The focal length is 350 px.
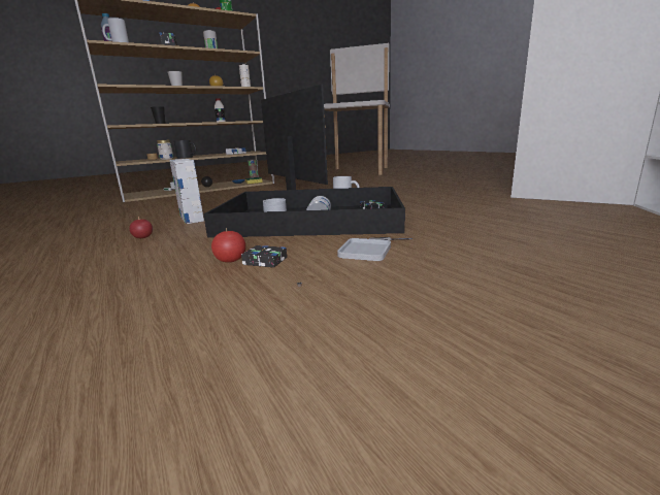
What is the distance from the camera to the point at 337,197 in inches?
54.98

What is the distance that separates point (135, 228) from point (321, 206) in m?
0.576

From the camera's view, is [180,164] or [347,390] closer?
[347,390]

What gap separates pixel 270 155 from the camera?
183.6 cm

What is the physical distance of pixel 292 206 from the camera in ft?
4.671

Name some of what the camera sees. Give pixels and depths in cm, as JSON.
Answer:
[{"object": "monitor", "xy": [297, 134], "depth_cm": 154.2}, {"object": "box", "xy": [187, 190], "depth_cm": 123.1}, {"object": "tray", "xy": [364, 248], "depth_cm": 90.2}]

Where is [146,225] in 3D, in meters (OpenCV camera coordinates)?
(-0.568, -0.069, 1.081)

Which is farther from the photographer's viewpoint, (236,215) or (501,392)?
(236,215)

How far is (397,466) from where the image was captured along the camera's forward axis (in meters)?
0.320

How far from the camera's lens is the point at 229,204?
1239 mm

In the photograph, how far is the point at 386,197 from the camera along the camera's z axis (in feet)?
4.530

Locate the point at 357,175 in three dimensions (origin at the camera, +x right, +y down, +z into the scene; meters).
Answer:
(0.182, -0.478, 2.323)

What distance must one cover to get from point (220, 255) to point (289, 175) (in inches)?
35.21

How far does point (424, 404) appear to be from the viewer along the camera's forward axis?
15.35 inches

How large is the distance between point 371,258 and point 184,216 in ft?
2.547

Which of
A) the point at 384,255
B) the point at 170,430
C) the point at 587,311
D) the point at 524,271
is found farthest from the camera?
the point at 384,255

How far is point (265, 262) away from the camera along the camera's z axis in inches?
31.93

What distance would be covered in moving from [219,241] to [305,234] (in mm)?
296
